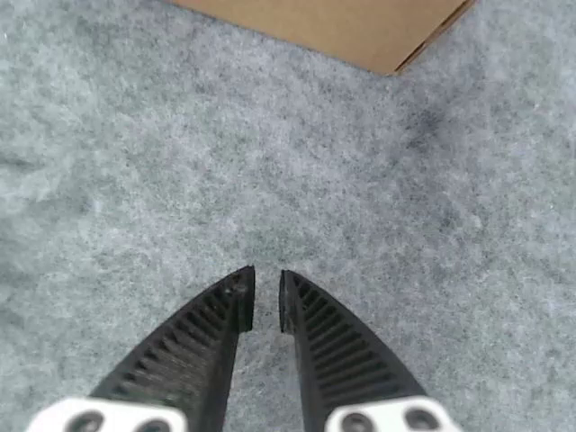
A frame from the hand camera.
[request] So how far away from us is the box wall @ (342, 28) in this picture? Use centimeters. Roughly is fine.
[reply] Approx. 18cm
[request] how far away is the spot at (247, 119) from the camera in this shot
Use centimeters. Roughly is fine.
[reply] Approx. 21cm
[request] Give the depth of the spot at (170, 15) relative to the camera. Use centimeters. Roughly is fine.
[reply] Approx. 20cm
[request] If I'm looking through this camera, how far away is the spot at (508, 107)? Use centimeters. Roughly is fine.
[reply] Approx. 23cm
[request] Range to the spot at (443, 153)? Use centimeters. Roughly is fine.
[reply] Approx. 22cm
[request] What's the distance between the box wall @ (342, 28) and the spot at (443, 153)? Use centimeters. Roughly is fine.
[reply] Approx. 9cm
